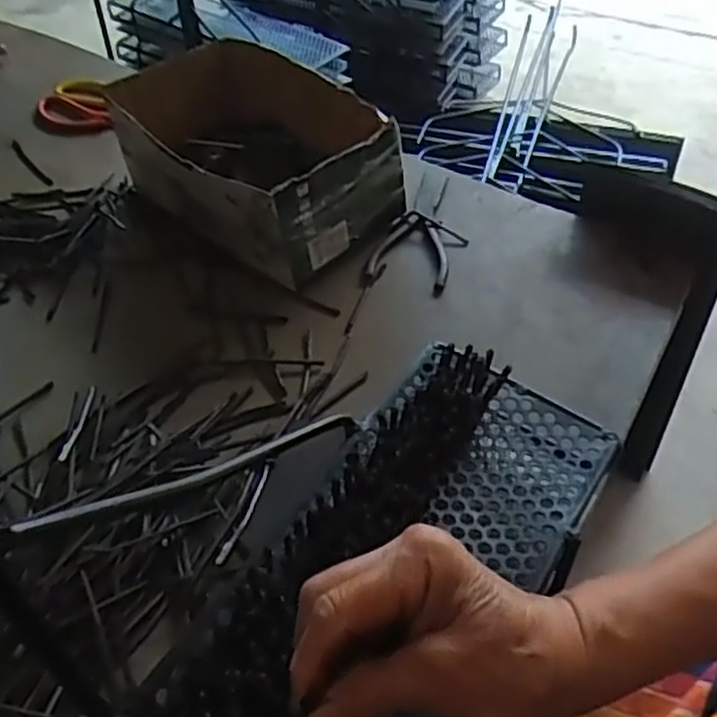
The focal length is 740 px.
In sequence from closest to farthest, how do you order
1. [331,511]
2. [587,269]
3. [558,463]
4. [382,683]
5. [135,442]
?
[382,683], [331,511], [558,463], [135,442], [587,269]

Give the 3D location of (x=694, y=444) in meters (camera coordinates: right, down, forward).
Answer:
(0.576, 0.147, 1.255)

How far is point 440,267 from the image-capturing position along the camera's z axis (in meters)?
0.725

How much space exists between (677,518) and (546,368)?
72.2cm

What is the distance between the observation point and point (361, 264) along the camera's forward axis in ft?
2.377

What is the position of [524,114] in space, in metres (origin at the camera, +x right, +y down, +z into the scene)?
(0.392, -0.578, 1.734)

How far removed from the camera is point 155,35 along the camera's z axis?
6.014 ft

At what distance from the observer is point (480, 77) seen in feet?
7.148

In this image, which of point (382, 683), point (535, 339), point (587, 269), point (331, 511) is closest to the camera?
point (382, 683)

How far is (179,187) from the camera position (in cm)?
74.8

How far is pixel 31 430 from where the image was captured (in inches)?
23.78

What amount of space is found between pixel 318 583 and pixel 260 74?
26.34 inches

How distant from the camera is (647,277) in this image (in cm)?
72.9

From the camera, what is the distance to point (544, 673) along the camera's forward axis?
27.7 cm

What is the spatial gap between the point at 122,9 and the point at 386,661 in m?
1.943

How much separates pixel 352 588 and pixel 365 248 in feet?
1.625

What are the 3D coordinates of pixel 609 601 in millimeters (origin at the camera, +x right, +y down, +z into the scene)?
(102, 99, 299)

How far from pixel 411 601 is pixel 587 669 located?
7.4 cm

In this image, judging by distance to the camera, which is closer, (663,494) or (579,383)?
(579,383)

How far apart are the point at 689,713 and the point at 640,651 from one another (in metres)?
0.135

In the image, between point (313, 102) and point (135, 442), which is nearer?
point (135, 442)

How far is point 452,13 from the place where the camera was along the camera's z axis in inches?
78.51

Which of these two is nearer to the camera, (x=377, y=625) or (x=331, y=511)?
(x=377, y=625)
